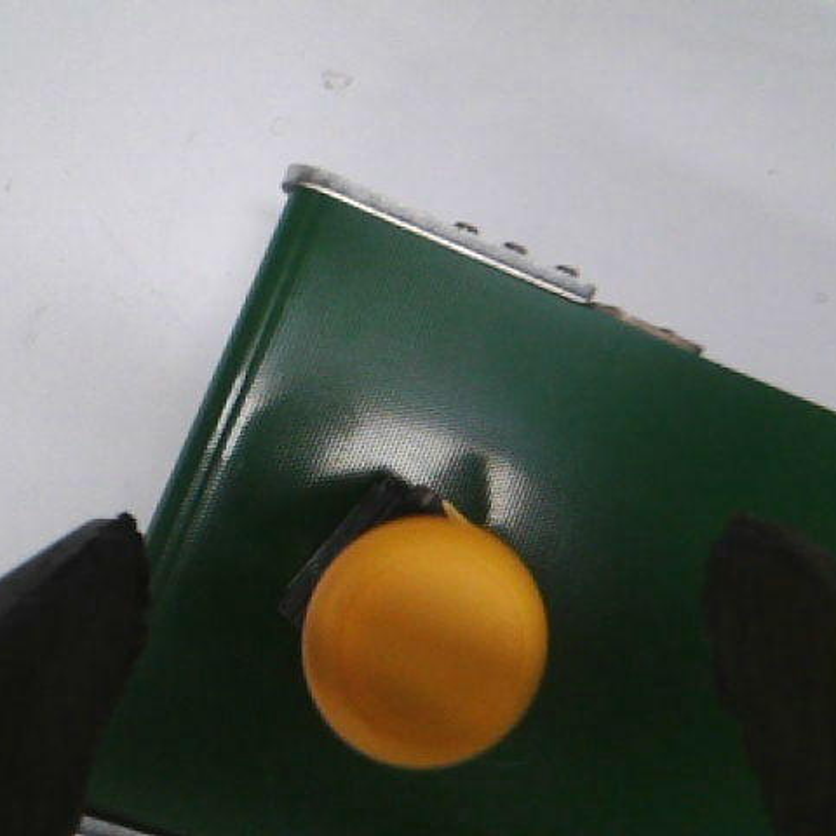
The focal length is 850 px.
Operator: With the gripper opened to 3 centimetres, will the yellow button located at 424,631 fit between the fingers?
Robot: No.
